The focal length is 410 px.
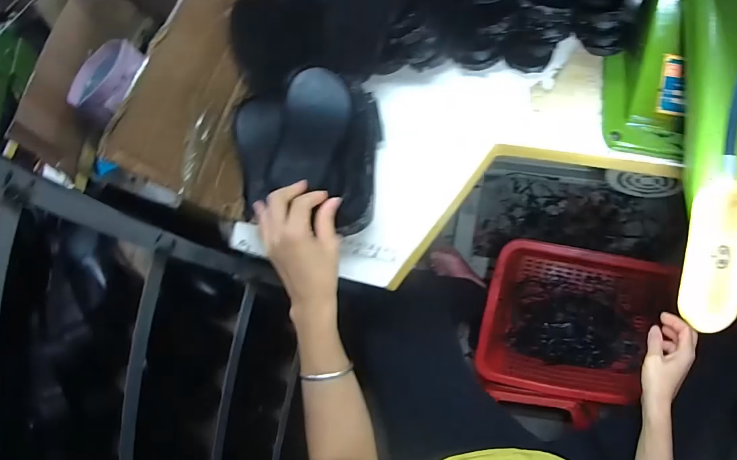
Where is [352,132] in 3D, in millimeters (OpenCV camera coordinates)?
(-21, -120, 505)

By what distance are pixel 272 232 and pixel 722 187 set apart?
14.86 inches

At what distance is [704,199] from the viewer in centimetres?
15.2

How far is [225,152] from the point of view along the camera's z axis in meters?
0.594

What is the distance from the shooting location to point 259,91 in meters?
0.554

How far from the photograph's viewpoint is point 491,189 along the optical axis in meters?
1.287

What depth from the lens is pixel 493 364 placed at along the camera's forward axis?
3.385 feet

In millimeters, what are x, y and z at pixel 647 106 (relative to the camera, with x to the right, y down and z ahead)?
(323, -140, 386)

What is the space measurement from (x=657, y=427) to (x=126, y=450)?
2.425 feet

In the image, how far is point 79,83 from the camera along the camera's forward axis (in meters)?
0.803

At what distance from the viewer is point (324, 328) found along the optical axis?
411 millimetres

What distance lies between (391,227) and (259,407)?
2.038ft

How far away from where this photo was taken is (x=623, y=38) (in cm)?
41.3

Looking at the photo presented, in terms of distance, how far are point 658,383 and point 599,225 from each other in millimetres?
878

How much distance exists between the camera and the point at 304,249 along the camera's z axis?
0.391 metres

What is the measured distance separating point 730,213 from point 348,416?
0.394 meters

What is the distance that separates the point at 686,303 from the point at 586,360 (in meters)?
1.023

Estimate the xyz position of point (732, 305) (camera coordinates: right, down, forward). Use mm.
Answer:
(175, 44, 141)

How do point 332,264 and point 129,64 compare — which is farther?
point 129,64
